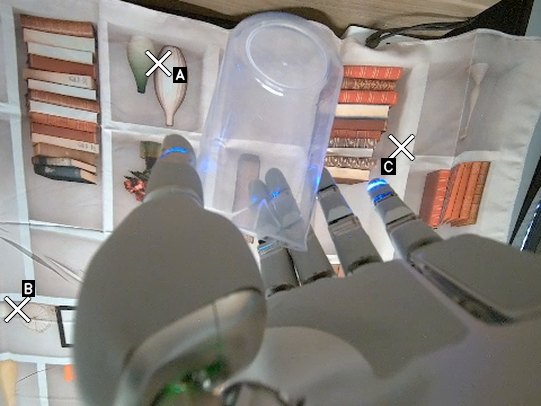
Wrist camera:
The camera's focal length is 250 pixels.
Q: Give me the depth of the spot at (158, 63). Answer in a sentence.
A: Relative to the camera, the spot at (158, 63) sits at a depth of 0.449 metres.
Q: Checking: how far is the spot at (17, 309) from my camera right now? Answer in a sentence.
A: Measured from the camera, the spot at (17, 309) is 0.498 metres away.
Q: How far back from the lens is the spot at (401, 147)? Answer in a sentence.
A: The range from the camera to the spot at (401, 147) is 0.507 metres.
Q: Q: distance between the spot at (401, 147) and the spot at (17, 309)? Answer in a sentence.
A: A string stretched from the spot at (401, 147) to the spot at (17, 309) would measure 0.858 metres.
